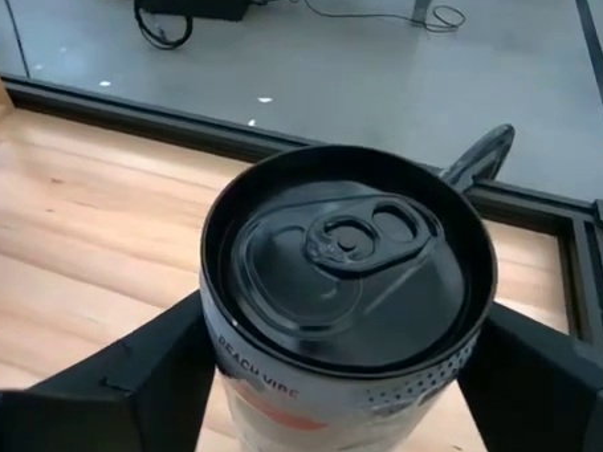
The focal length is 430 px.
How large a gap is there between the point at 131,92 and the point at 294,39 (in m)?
0.88

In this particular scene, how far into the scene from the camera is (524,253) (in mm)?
288

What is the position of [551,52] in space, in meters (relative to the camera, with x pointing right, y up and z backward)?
(1.321, 0.916, -2.258)

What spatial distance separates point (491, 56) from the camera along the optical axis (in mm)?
2200

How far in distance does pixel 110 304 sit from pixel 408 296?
21.6 centimetres

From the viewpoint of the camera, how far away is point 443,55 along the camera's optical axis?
2174 millimetres

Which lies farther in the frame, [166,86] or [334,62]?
[334,62]

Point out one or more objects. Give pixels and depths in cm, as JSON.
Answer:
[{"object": "Peach Vibe can", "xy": [347, 273], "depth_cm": 7.9}]

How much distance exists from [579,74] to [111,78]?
2251mm

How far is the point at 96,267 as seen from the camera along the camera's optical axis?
26.5 centimetres

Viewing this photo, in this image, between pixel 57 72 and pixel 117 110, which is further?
pixel 57 72

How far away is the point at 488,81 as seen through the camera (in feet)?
6.69

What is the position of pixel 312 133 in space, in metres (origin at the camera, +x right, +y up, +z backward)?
(0.042, 0.369, -1.710)

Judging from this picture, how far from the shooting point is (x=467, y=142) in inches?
68.31

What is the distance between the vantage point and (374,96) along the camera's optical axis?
1.91m

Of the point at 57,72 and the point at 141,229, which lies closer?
the point at 141,229

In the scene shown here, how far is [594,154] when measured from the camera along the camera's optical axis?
173.8 cm

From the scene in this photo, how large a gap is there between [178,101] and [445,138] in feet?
3.68
